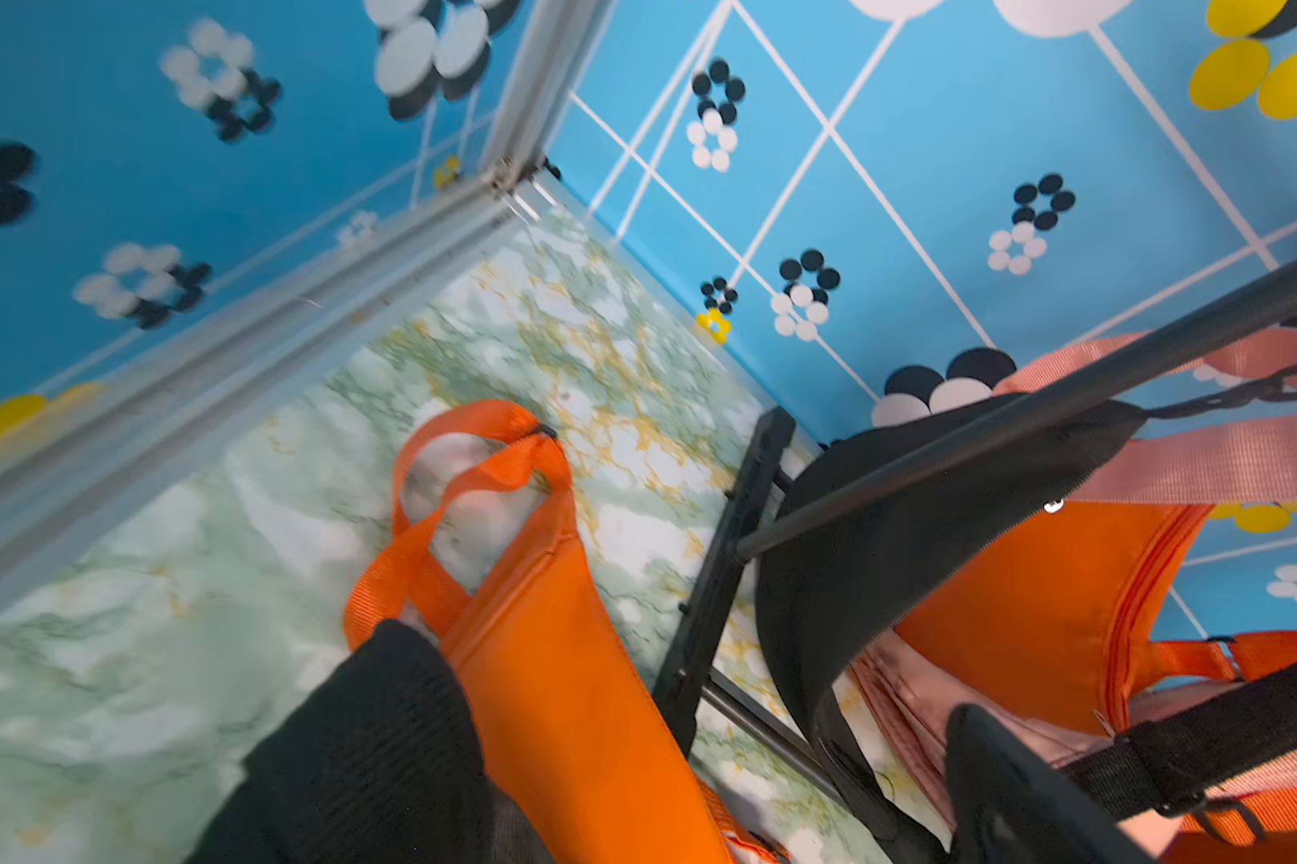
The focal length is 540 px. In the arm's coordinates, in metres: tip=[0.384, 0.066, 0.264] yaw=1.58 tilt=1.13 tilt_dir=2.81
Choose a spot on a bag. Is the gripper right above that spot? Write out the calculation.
Bag: pixel (644, 840)
Where the gripper would land: (395, 767)
Offset right in the image: about 0.128 m
Offset up in the image: about -0.031 m
Image right, in the arm's axes = (cos(yaw), sin(yaw)) = (cos(1.58), sin(1.58)) = (-0.009, 1.000)
Image up, in the arm's axes = (-sin(yaw), cos(yaw)) = (-1.000, -0.009)
Move = offset right * image right + offset up * image up = 0.128 * (-0.009, 1.000) + (-0.031) * (-1.000, -0.009) = (0.030, 0.128) m
Goal = tip + move = (0.384, 0.066) + (0.030, 0.128) = (0.414, 0.194) m
Distance to move = sqrt(0.030^2 + 0.128^2) = 0.131 m
Lined up (within 0.02 m)? 0.131 >= 0.02, so no
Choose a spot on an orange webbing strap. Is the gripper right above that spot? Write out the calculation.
Orange webbing strap: pixel (745, 843)
Where the gripper would land: (395, 767)
Offset right in the image: about 0.205 m
Offset up in the image: about -0.037 m
Image right, in the arm's axes = (cos(yaw), sin(yaw)) = (cos(1.58), sin(1.58)) = (-0.009, 1.000)
Image up, in the arm's axes = (-sin(yaw), cos(yaw)) = (-1.000, -0.009)
Move = offset right * image right + offset up * image up = 0.205 * (-0.009, 1.000) + (-0.037) * (-1.000, -0.009) = (0.035, 0.205) m
Goal = tip + move = (0.384, 0.066) + (0.035, 0.205) = (0.419, 0.271) m
Distance to move = sqrt(0.035^2 + 0.205^2) = 0.208 m
Lined up (within 0.02 m)? 0.208 >= 0.02, so no
